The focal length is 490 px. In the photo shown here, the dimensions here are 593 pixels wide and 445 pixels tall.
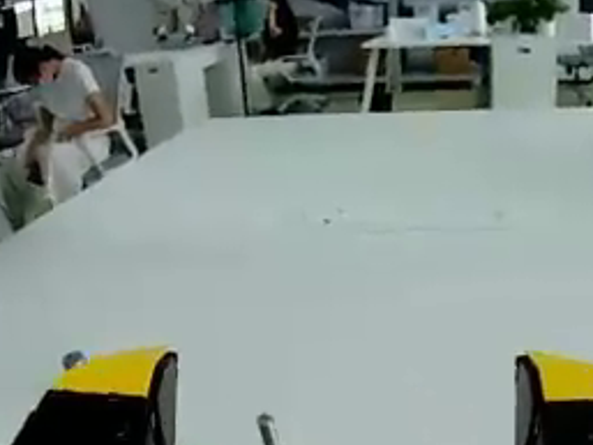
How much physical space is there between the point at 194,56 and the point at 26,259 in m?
3.754

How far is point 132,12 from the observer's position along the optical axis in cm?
613.7

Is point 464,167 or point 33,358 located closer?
point 33,358

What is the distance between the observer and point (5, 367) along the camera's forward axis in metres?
0.406

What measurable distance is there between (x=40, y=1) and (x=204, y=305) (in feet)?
23.362

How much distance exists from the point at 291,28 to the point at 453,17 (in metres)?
2.228

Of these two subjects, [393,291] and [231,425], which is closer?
[231,425]

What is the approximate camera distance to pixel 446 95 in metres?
4.514

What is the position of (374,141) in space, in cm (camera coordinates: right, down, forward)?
(15.7, -16.1, 96.0)

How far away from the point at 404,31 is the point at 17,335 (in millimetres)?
3513

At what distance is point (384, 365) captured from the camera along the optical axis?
0.384 meters

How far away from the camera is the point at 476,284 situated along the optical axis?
46.7 cm

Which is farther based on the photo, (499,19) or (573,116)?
(499,19)

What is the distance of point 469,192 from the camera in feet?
2.215

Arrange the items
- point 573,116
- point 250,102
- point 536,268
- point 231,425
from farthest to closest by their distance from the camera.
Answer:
point 250,102
point 573,116
point 536,268
point 231,425

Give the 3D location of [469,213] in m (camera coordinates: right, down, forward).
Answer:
(0.225, -0.008, 0.612)

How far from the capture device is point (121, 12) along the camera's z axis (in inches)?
240.53

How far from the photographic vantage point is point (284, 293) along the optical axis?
1.648 feet

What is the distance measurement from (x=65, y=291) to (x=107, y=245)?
122 mm

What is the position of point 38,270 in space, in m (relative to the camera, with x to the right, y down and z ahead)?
(-0.345, 0.076, 0.589)

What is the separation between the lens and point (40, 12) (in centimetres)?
581.6

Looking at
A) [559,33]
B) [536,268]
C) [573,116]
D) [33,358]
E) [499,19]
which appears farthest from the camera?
[499,19]

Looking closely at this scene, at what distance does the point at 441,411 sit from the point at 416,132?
0.743 metres
